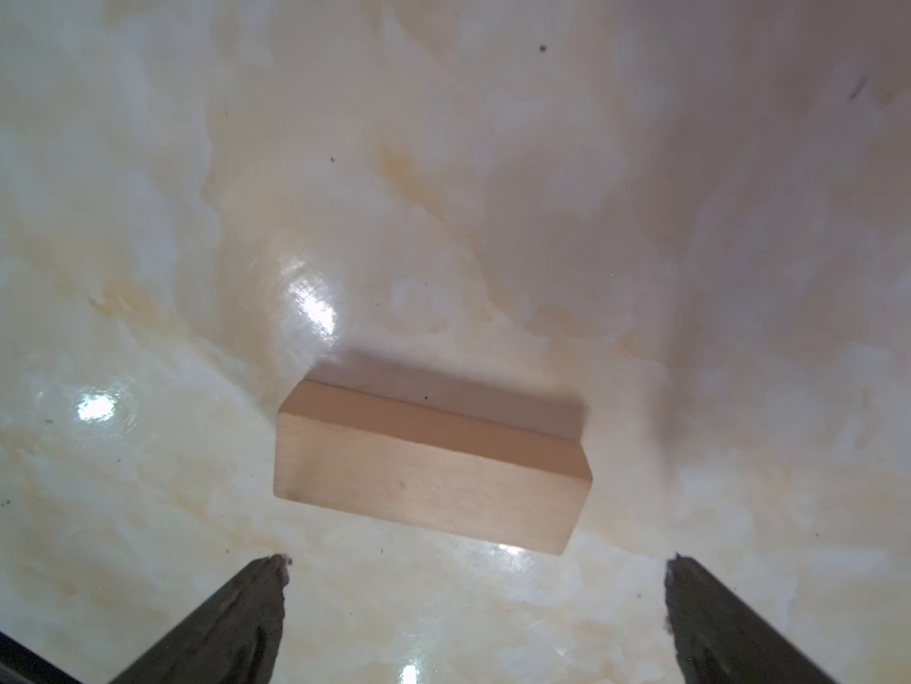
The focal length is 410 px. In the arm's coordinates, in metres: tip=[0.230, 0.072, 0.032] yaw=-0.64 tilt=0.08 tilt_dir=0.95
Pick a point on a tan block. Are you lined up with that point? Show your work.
Tan block: at (434, 470)
Going straight down, the gripper lands at: (466, 548)
Gap right in the image ~ -0.008 m
Gap up in the image ~ 0.023 m
Image right, in the arm's axes = (cos(yaw), sin(yaw)) = (cos(-0.64), sin(-0.64)) = (0.802, -0.597)
Image up, in the arm's axes = (-sin(yaw), cos(yaw)) = (0.597, 0.802)
Move = gap right * image right + gap up * image up = -0.008 * (0.802, -0.597) + 0.023 * (0.597, 0.802) = (0.007, 0.023) m
Goal = tip + move = (0.230, 0.072) + (0.007, 0.023) = (0.237, 0.095) m
Distance to move = sqrt(0.007**2 + 0.023**2) = 0.024 m
Lined up (within 0.02 m)? 0.024 >= 0.02, so no
